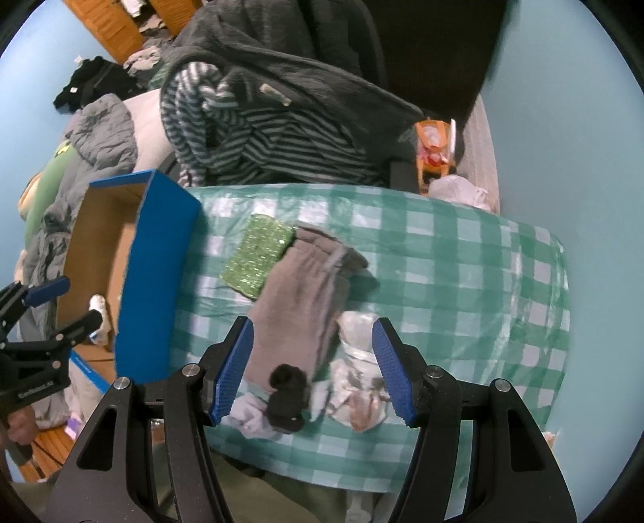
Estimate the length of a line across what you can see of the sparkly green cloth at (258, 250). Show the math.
Real span ≈ 10.5 cm
Edge pixels: (236, 291), (276, 219)
Span in pixels = √((276 − 236)² + (291 − 219)²) = 82 px
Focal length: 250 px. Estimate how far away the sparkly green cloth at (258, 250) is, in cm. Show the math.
Depth = focal length × real span ÷ span in pixels = 250 × 10.5 ÷ 82 = 32.0 cm
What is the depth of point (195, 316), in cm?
32.0
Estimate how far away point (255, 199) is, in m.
0.343
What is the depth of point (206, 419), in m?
0.062
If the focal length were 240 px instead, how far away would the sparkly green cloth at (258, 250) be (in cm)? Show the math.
Depth = focal length × real span ÷ span in pixels = 240 × 10.5 ÷ 82 = 30.7 cm
